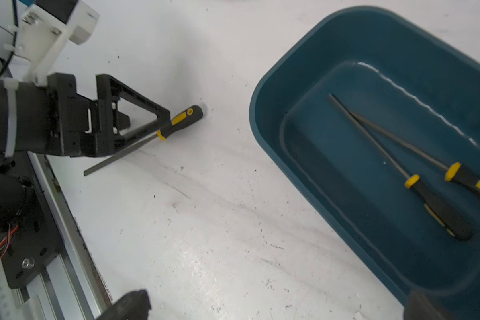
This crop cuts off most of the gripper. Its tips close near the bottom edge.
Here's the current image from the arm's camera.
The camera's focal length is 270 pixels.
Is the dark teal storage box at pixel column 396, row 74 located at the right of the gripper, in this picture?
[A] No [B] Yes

B

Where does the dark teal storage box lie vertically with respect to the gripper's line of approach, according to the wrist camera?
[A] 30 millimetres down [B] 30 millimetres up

B

